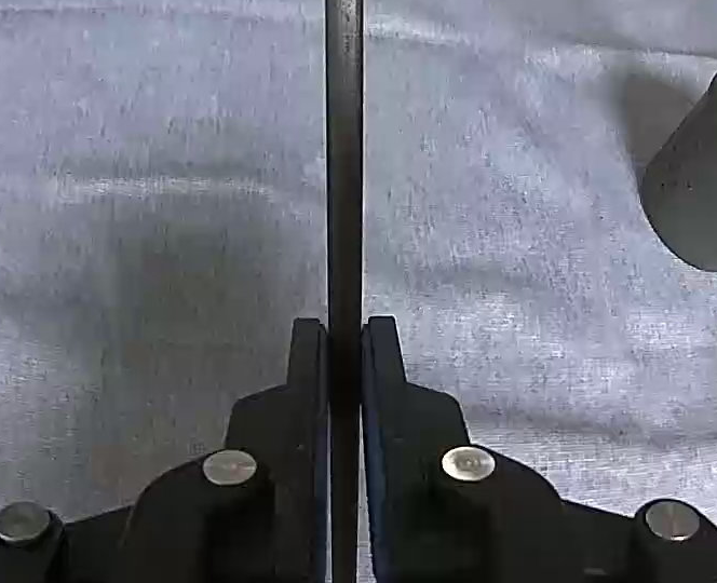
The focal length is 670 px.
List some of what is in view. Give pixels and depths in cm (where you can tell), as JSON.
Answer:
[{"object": "grey cloth", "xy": [117, 130], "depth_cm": 27.2}, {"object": "dark chopstick", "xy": [343, 31]}]

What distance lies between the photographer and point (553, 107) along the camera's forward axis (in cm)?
32.1

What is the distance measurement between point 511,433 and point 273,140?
159mm

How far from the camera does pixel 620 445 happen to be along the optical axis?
250mm

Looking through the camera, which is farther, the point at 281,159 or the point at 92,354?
the point at 281,159

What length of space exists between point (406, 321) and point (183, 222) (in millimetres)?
97

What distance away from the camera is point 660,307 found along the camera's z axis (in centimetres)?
28.1

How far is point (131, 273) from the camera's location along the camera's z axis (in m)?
0.246

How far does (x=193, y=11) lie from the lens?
1.015 feet

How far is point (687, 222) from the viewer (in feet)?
0.915

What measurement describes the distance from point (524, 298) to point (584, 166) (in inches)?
3.28

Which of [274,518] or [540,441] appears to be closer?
[274,518]

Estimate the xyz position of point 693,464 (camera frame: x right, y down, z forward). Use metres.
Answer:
(0.141, 0.079, 0.251)

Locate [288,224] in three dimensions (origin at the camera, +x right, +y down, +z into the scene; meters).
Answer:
(-0.028, -0.027, 0.268)

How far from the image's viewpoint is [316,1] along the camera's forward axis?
327 mm

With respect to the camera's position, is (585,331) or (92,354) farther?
(585,331)

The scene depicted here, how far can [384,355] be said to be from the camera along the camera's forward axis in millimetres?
112

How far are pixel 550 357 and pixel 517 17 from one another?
0.201 meters
